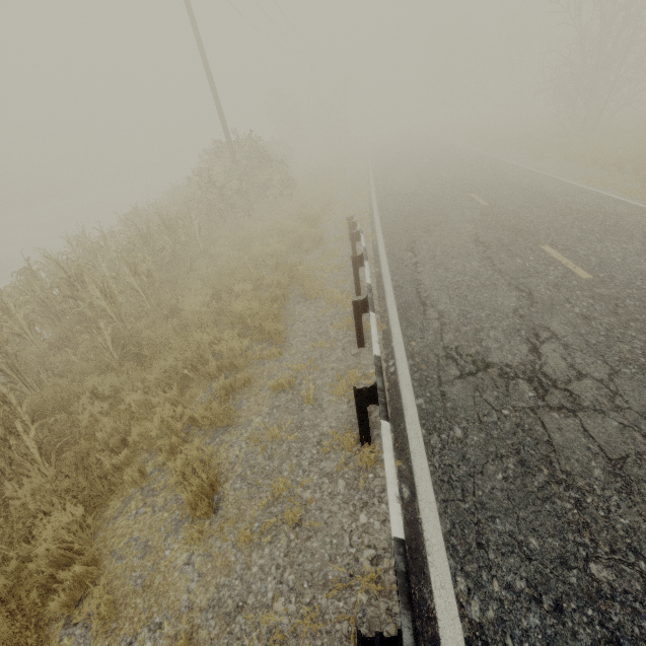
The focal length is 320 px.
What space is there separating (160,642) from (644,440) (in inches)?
195

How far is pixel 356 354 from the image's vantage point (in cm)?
566

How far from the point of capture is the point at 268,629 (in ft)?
8.99

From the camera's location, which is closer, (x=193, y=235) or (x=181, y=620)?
(x=181, y=620)

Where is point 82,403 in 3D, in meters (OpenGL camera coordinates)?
(-4.07, -1.35, -5.48)

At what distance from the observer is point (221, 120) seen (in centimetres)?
1488

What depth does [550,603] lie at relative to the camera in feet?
8.05

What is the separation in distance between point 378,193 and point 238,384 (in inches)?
521

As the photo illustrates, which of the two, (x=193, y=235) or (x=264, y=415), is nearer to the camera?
(x=264, y=415)

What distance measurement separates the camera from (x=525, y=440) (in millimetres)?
3579

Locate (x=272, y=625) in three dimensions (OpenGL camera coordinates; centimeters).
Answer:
(-42, -249, -268)

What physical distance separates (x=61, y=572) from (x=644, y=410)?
6.27 m

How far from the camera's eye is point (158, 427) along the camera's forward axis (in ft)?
14.3

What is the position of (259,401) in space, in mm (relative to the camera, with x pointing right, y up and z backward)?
(-1001, -1220, -5075)

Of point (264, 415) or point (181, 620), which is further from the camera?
point (264, 415)

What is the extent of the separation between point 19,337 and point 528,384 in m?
9.67

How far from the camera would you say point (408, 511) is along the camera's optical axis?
328 cm

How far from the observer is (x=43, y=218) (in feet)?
108

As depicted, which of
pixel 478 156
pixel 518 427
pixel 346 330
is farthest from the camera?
pixel 478 156

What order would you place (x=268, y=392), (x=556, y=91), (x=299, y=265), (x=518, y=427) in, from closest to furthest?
(x=518, y=427) < (x=268, y=392) < (x=299, y=265) < (x=556, y=91)

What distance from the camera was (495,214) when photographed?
9.96 metres

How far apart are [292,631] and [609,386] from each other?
14.2ft
